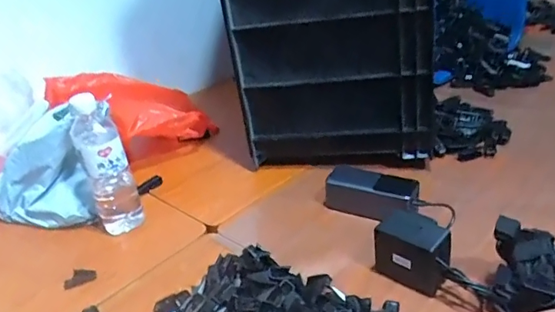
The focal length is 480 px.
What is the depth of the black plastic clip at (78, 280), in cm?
62.9
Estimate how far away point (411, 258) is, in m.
0.54
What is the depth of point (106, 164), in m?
0.66
